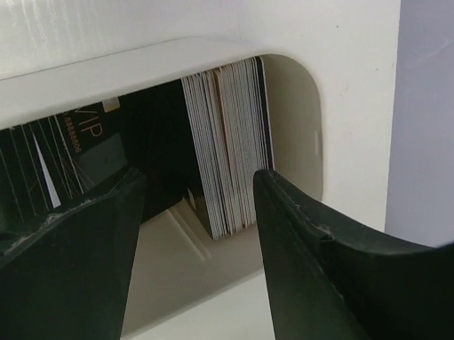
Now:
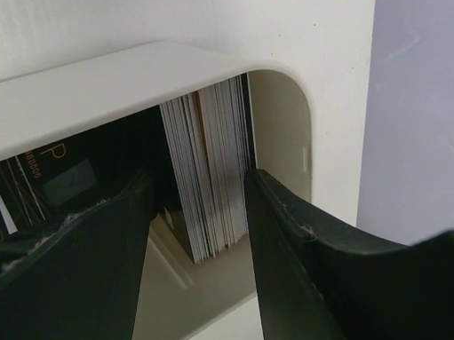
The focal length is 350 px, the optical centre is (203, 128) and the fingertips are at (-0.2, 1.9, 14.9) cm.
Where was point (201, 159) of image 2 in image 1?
[219, 137]
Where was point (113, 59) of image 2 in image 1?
[147, 51]
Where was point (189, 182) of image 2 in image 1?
[209, 160]
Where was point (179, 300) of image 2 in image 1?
[197, 270]
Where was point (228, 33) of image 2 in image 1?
[252, 32]
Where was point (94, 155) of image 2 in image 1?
[125, 131]
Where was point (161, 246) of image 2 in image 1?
[182, 222]
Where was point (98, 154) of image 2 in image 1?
[128, 130]
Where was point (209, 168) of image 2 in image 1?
[227, 148]
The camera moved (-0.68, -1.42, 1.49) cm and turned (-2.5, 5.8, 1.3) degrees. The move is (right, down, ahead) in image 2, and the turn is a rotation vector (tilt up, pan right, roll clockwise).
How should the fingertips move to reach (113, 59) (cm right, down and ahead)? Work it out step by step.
Match in image 1: (147, 51)
Lens distortion: small
Corrected for the turn = (147, 51) rotated by (2.5, -5.8, -1.3) degrees = (107, 35)
Parallax in y = 35 - 59 = -24 px
Pixels from centre = 35 - 128 = -93 px
Depth = (focal length · move down - pixels from centre · move ahead) / parallax = (350 · (-1.42) - (-93) · 1.49) / (-24) = (-497 - (-138.57)) / (-24) = -358.43 / (-24) = 14.9 cm
Right of the camera = (x - centre x) · depth / focal length = (113 - 203) · 14.9 / 350 = -3.8 cm
Down from the camera = (y - centre y) · depth / focal length = (59 - 128) · 14.9 / 350 = -2.9 cm
Offset = (right, down, depth) - fingertips = (-3.8, -2.9, 14.9) - (-0.2, 1.9, 14.9) = (-3.6, -4.8, 0.0) cm
Would closing now pinch that exact spot? no
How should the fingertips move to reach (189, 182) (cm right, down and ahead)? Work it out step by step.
Match in image 1: (209, 160)
Lens distortion: small
Corrected for the turn = (209, 160) rotated by (2.5, -5.8, -1.3) degrees = (174, 145)
Parallax in y = 145 - 182 = -37 px
Pixels from centre = 145 - 128 = 17 px
Depth = (focal length · move down - pixels from centre · move ahead) / parallax = (350 · (-1.42) - 17 · 1.49) / (-37) = (-497 - 25.33) / (-37) = -522.33 / (-37) = 14.1 cm
Right of the camera = (x - centre x) · depth / focal length = (189 - 203) · 14.1 / 350 = -0.6 cm
Down from the camera = (y - centre y) · depth / focal length = (182 - 128) · 14.1 / 350 = 2.2 cm
Offset = (right, down, depth) - fingertips = (-0.6, 2.2, 14.1) - (-0.2, 1.9, 14.9) = (-0.4, 0.3, -0.8) cm
Would closing now pinch that exact spot? yes
